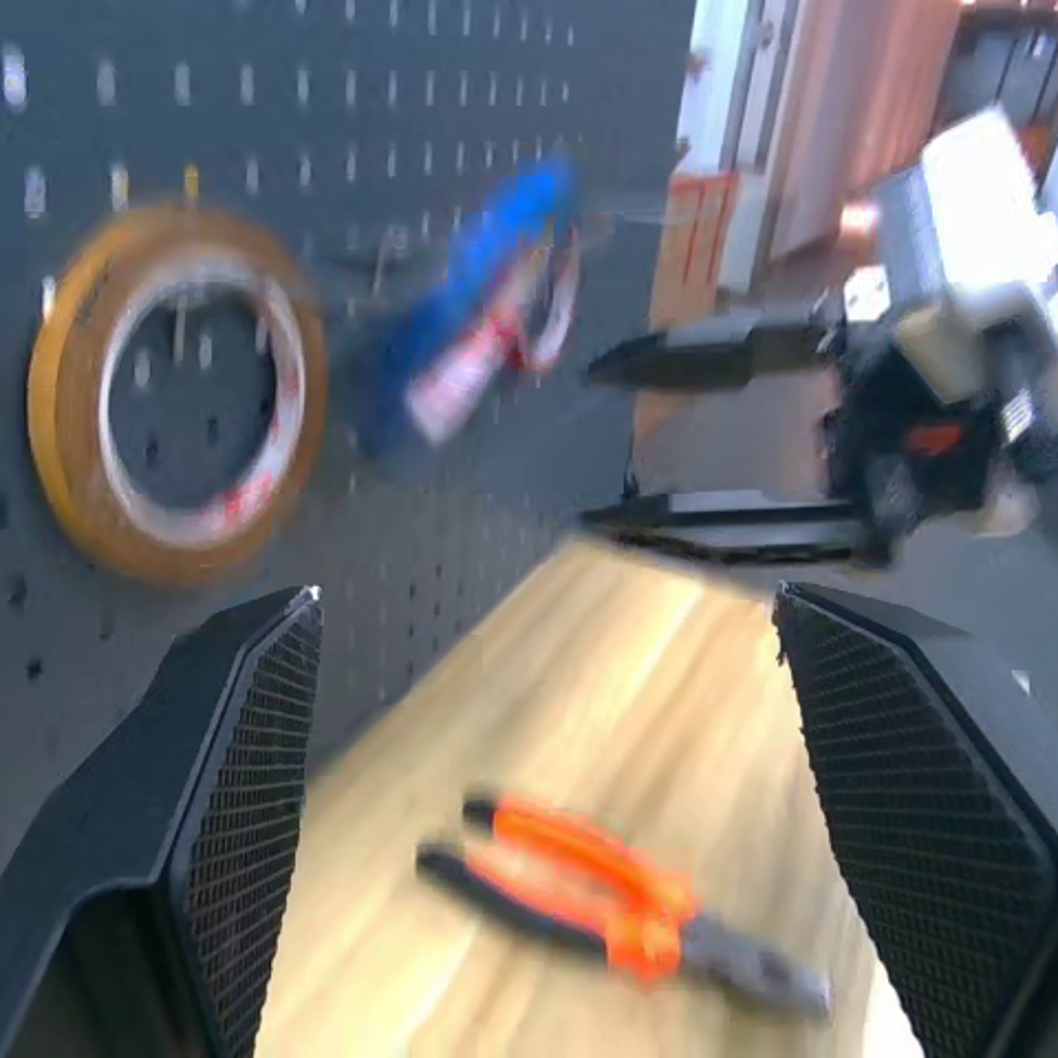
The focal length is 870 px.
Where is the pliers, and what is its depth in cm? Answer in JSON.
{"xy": [646, 924], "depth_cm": 31.3}
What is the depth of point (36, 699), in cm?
22.0
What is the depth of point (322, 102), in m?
0.252
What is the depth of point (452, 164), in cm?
32.0
